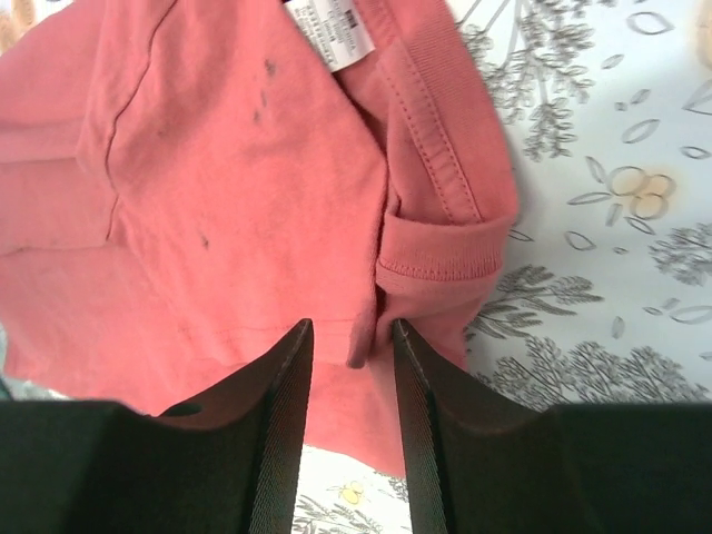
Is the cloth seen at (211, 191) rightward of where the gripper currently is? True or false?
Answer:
false
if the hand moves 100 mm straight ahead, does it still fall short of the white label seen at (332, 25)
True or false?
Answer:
false
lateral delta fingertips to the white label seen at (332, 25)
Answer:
left: 7 mm
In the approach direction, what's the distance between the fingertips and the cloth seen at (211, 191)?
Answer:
about 90 mm
